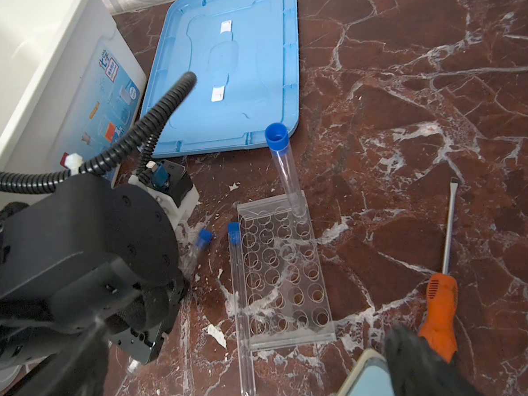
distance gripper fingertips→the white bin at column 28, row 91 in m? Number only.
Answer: 0.324
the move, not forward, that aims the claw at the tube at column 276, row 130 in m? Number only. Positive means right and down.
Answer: (0.025, -0.013)
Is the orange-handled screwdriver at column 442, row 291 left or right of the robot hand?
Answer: right
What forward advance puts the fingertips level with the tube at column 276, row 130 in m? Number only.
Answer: 0.135
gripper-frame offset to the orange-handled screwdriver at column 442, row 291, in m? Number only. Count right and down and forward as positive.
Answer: (0.173, 0.118, 0.120)
